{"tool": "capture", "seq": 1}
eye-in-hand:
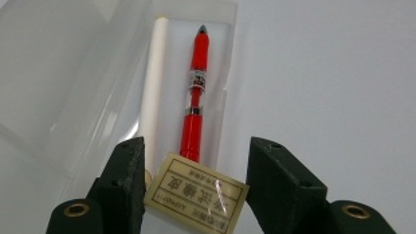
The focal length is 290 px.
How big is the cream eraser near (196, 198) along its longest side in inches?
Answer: 1.2 inches
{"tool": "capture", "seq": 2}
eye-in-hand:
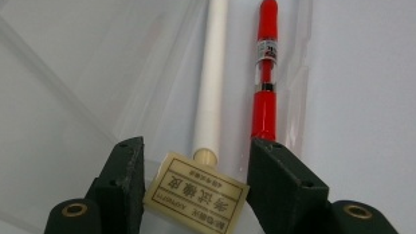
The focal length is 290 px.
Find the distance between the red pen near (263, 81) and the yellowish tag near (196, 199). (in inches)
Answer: 3.5 inches
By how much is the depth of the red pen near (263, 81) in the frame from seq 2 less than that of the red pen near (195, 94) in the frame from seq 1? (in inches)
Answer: 1.4 inches
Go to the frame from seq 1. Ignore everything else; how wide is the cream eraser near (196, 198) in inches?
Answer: 0.8 inches
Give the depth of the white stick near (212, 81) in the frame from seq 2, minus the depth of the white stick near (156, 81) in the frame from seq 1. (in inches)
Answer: -1.7 inches
